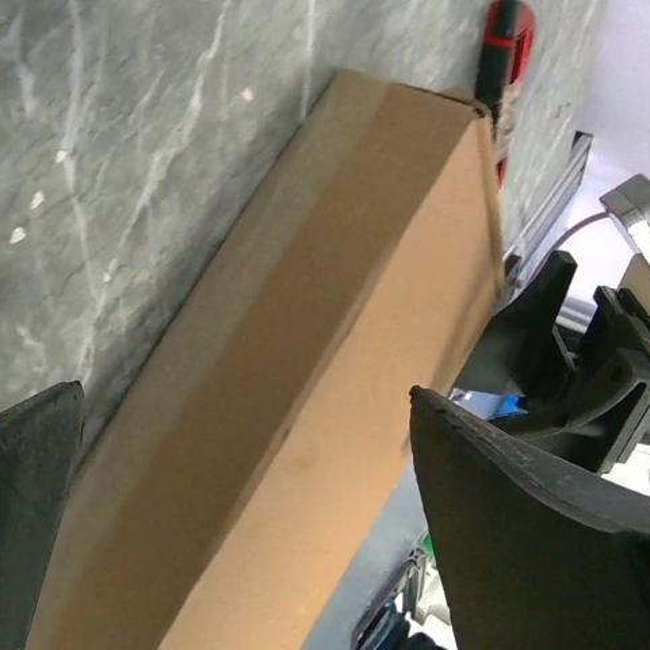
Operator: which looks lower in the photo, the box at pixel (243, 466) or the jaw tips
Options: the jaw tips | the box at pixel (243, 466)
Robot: the box at pixel (243, 466)
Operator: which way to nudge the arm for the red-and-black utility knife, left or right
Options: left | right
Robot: right
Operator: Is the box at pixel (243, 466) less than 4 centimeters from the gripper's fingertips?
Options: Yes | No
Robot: No
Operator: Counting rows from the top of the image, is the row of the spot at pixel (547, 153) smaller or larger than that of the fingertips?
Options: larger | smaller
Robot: smaller
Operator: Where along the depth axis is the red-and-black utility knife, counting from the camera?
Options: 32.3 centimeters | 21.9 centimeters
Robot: 32.3 centimeters
